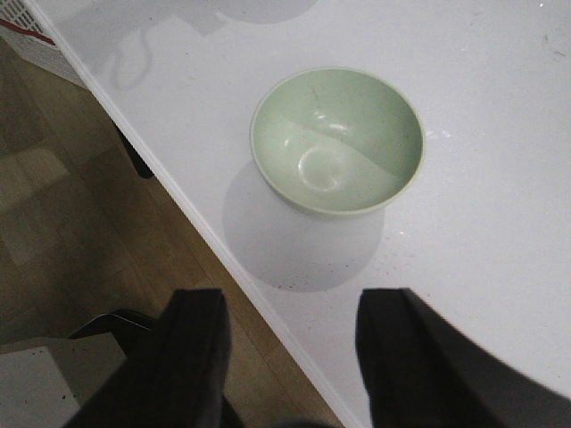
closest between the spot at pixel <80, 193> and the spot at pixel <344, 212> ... spot at pixel <344, 212>
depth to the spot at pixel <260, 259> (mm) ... 355
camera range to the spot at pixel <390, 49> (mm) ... 451
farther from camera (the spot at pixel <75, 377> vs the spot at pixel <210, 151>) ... spot at pixel <75, 377>
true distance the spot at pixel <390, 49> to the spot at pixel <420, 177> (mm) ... 149
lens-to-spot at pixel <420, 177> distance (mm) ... 388
